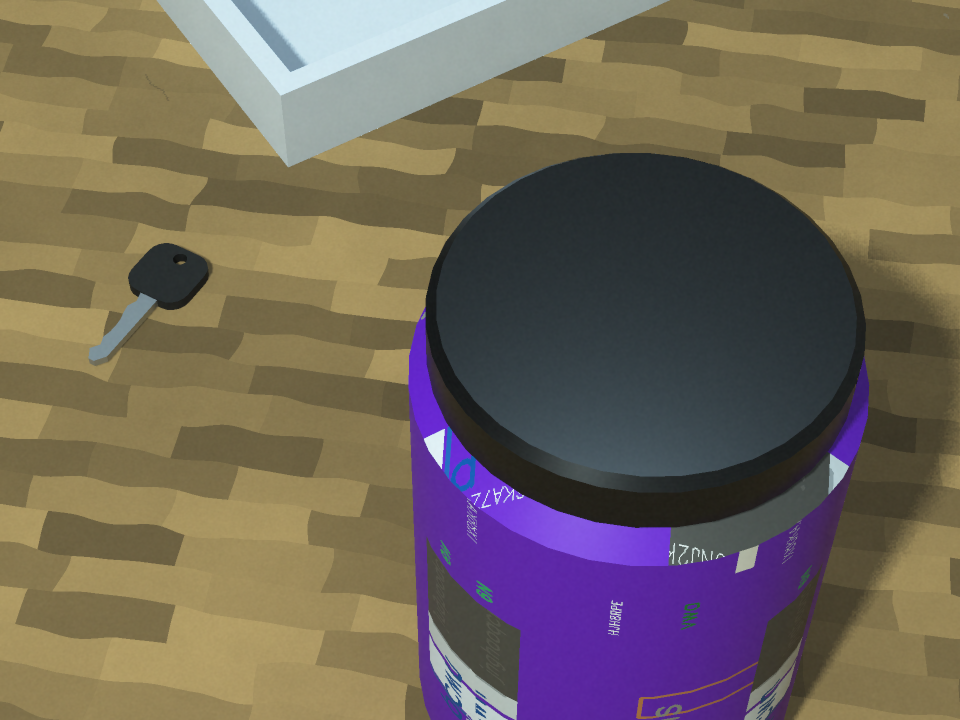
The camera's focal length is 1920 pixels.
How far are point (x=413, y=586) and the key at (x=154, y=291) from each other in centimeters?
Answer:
11.8 centimeters.
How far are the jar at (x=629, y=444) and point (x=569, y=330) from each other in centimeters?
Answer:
2.7 centimeters.
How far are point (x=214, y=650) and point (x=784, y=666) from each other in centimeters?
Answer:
14.3 centimeters.
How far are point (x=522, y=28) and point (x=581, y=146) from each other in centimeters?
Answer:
4.2 centimeters.
